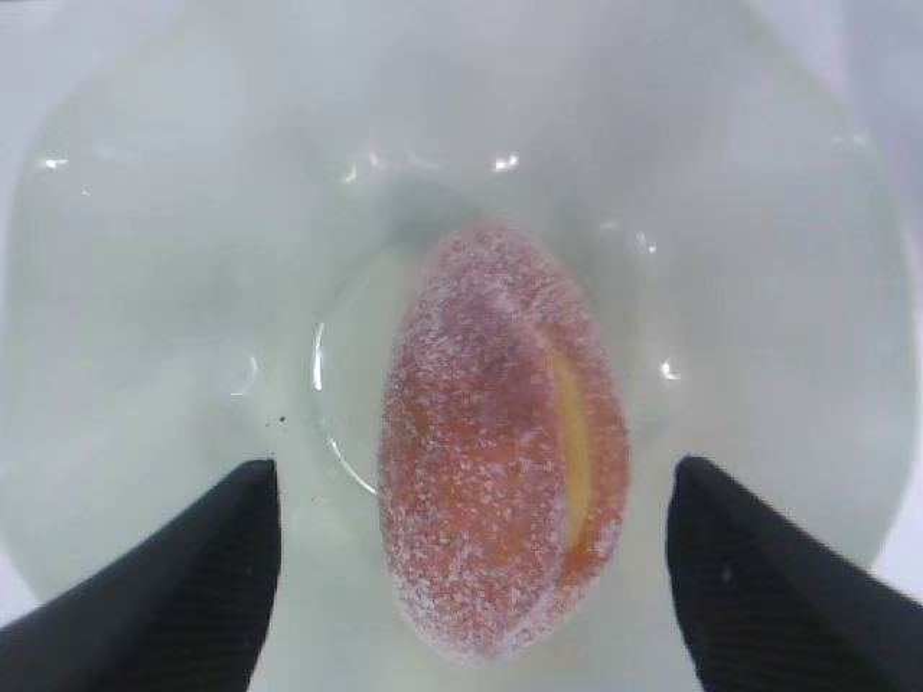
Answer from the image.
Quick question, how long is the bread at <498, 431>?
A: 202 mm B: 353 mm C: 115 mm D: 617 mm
C
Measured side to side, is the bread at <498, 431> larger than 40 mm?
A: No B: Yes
B
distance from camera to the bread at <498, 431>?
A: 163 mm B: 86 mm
A
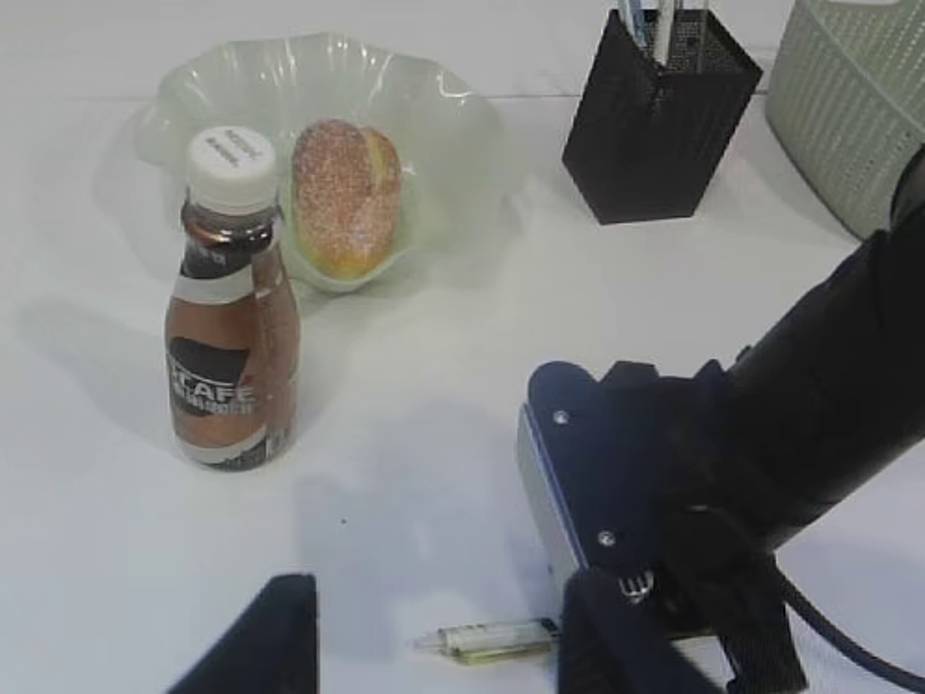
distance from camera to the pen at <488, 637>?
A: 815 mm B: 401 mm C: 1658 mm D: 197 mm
B
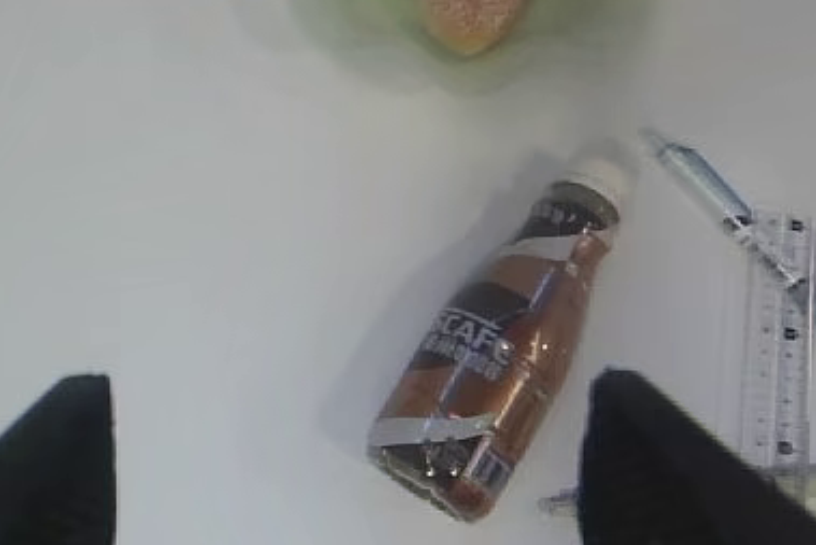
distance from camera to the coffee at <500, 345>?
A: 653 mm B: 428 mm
B
